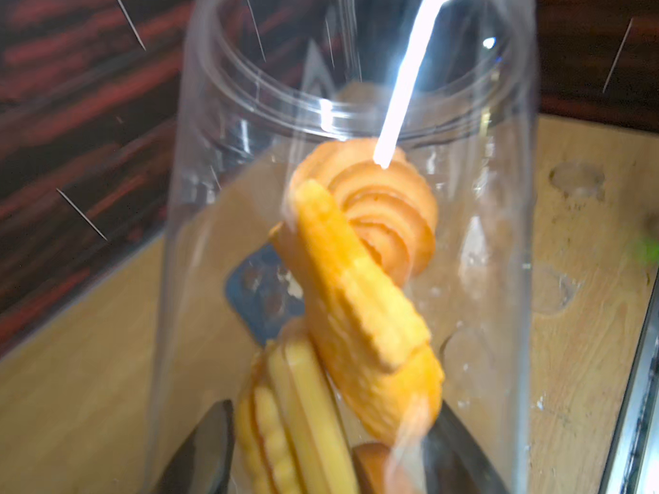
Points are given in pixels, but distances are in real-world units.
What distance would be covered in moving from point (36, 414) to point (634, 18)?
1.054 metres

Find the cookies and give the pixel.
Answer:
[360, 267]

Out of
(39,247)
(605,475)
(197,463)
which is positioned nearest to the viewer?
(197,463)

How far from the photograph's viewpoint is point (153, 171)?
1.922ft

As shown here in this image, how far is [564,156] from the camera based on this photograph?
560 mm

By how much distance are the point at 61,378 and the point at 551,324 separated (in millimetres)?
665

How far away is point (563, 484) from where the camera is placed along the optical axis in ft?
1.005

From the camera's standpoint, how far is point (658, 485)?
293mm

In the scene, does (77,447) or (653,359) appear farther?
(77,447)

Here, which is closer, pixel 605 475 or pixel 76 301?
pixel 605 475

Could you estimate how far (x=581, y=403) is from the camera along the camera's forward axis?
0.341 m

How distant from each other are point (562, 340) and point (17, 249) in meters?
0.744

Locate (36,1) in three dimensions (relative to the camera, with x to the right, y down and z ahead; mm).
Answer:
(-369, -290, 389)

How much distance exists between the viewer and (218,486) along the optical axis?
0.249ft

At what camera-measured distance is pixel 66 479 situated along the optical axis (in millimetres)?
380

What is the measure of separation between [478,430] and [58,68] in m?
0.671

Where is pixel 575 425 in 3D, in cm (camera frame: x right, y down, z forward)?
(24.5, 16.6, 33.1)

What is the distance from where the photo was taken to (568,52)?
0.595 meters
